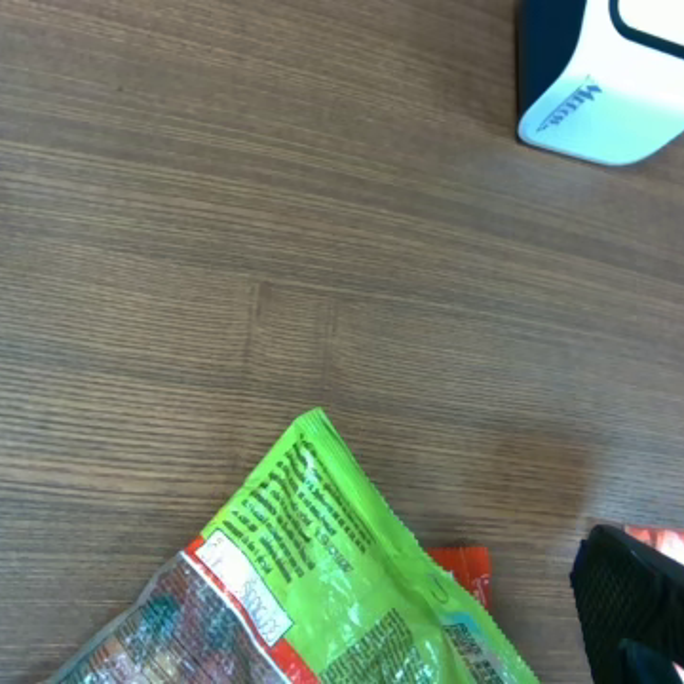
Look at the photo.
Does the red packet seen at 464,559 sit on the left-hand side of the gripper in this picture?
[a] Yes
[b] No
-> b
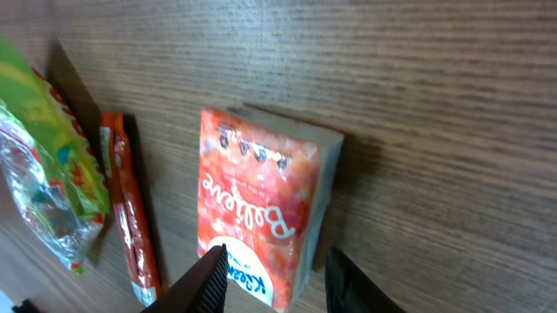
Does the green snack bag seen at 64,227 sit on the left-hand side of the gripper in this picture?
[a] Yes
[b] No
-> a
